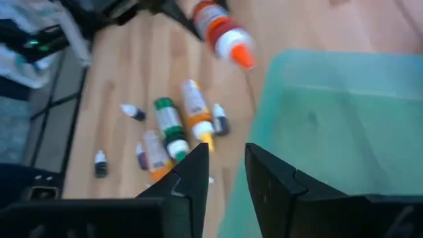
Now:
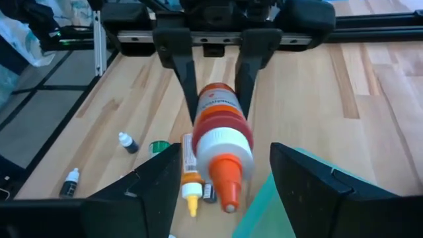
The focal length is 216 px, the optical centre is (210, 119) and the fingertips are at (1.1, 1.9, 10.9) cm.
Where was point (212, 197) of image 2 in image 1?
[223, 128]
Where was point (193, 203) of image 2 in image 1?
[208, 139]
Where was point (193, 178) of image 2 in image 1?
[200, 119]
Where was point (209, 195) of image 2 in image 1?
[220, 128]
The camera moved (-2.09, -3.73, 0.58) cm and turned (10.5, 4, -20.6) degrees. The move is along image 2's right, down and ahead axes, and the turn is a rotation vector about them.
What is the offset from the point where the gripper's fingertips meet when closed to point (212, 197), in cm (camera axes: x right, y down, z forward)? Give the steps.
Match in image 1: (223, 128)
Lens distortion: small
With the camera's turn undone = (223, 128) rotated by (-10.5, -4, 20.6) degrees = (197, 169)
Disparity in y = 169 - 197 = -28 px
Pixels from centre = 169 - 119 = 50 px
Depth = (focal length · move down - pixels from centre · move ahead) / disparity = (216 · (-3.73) - 50 · 0.58) / (-28) = (-805.68 - 29) / (-28) = -834.68 / (-28) = 29.8 cm
Right of the camera = (x - centre x) · depth / focal length = (212 - 210) · 29.8 / 216 = 0.3 cm
Down from the camera = (y - centre y) · depth / focal length = (197 - 119) · 29.8 / 216 = 10.8 cm
Offset = (right, down, depth) - fingertips = (0.3, 10.8, 29.8) - (1.1, 1.9, 10.9) = (-0.8, 8.9, 18.9) cm
Between the fingers? no
